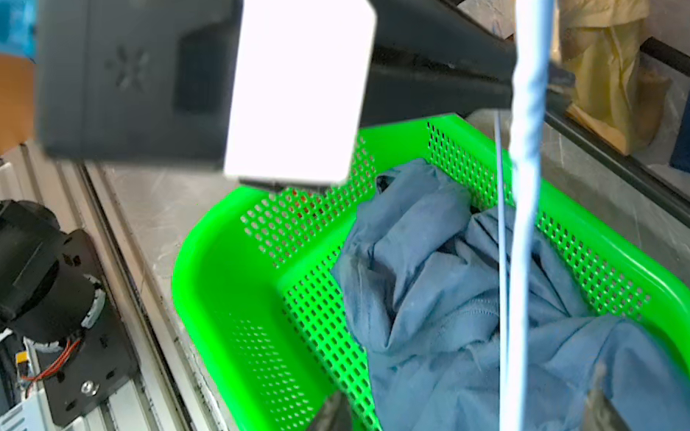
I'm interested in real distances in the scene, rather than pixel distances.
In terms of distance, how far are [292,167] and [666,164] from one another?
1.626 feet

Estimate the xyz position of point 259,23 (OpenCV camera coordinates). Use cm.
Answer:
(-1.2, -2.7, 7.6)

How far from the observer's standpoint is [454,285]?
0.34m

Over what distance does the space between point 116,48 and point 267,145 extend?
2.3 centimetres

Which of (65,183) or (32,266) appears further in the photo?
(65,183)

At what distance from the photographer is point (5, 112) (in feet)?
2.47

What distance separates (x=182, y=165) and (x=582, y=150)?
0.49 m

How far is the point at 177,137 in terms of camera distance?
81mm

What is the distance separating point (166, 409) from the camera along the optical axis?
50.8 cm

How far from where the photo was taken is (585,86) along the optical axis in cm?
39.5

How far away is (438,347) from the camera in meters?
0.39

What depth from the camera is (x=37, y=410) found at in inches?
21.67

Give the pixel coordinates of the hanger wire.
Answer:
(526, 162)

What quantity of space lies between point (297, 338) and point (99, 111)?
1.396ft

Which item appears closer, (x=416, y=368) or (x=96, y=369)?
(x=416, y=368)

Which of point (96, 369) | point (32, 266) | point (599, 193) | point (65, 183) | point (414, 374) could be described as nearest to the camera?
point (414, 374)

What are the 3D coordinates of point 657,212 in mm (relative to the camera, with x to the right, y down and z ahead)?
(299, 0, 426)

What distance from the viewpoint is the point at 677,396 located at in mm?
267
